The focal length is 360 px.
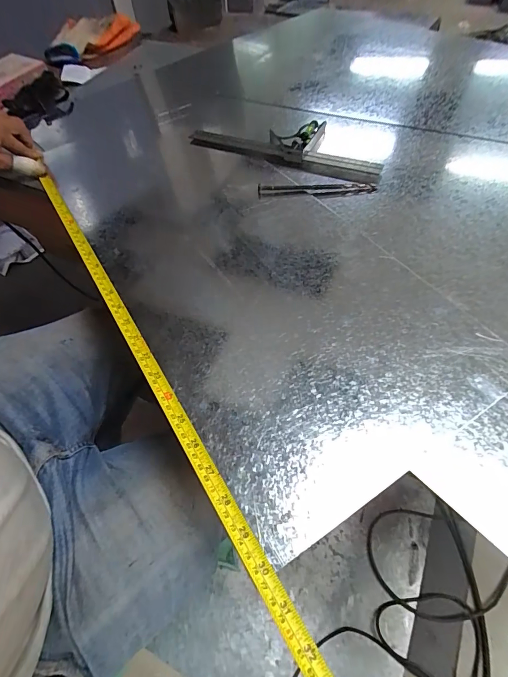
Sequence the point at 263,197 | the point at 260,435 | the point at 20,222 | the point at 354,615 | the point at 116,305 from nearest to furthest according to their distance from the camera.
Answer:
1. the point at 260,435
2. the point at 116,305
3. the point at 263,197
4. the point at 20,222
5. the point at 354,615

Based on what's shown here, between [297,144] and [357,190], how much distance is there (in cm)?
13.5

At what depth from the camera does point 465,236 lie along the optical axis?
0.402m

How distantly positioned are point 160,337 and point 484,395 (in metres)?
0.294

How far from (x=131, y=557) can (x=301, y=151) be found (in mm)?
562

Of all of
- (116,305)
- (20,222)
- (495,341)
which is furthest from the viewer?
(20,222)

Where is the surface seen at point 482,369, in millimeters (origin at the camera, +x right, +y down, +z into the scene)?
(197, 27, 307)

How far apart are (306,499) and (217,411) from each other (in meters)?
0.099

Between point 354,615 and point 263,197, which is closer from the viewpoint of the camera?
point 263,197

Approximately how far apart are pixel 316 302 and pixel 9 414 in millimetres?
386

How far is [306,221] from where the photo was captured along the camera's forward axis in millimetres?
435

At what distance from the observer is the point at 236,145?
55.9 cm

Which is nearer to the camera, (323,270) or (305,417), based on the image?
(305,417)

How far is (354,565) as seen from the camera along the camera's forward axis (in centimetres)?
80.2

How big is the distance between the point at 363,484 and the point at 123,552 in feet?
0.879

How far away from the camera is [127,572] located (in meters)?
0.362

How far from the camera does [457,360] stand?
31.3 centimetres

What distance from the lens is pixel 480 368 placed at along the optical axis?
30.8 centimetres

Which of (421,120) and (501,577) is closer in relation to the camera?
(421,120)

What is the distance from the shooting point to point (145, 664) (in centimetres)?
72.2

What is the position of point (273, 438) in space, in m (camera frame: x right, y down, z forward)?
(0.016, 0.080, 0.287)

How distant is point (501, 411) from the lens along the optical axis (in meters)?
0.287

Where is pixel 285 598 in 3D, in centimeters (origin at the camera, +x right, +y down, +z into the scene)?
(2.0, 16.8, 23.0)
